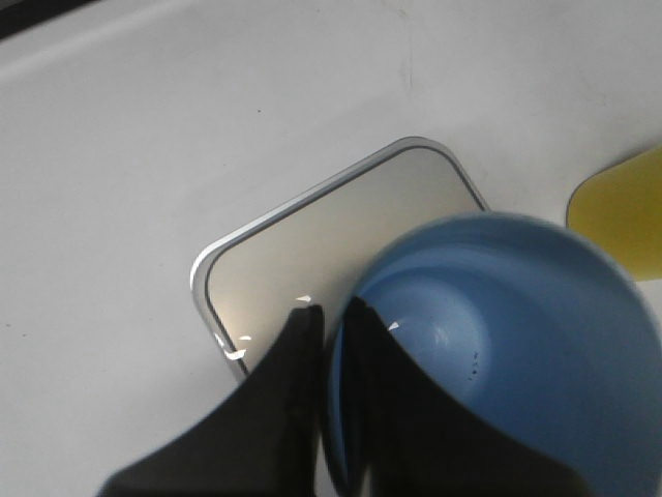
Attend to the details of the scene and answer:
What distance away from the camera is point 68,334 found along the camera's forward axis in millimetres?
249

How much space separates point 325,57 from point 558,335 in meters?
0.197

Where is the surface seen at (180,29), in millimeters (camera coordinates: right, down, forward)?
(-85, -109, 286)

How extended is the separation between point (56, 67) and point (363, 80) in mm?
166

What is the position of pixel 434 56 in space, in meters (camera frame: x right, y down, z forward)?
(0.060, -0.099, 0.298)

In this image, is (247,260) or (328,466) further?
(247,260)

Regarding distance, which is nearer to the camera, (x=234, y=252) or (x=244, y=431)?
(x=244, y=431)

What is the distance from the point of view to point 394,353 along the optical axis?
97 mm

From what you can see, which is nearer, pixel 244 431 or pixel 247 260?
pixel 244 431

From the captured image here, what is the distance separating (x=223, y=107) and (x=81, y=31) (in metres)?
0.088

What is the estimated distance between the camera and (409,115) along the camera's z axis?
11.35 inches

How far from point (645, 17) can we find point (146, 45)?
0.989 feet

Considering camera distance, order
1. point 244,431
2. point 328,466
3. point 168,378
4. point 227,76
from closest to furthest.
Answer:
point 244,431 < point 328,466 < point 168,378 < point 227,76

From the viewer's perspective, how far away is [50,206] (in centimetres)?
26.0

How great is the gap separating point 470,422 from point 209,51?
0.262m

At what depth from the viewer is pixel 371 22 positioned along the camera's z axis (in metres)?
0.299

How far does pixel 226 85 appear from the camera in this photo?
28.1 centimetres

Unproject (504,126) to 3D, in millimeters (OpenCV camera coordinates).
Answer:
(99, -57, 293)

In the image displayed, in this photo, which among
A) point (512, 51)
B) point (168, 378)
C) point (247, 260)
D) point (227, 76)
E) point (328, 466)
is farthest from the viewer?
point (512, 51)

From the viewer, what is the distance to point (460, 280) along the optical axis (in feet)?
0.608

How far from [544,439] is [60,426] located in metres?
0.212

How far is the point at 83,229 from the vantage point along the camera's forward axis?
25.9 centimetres

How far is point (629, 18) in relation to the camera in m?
0.316
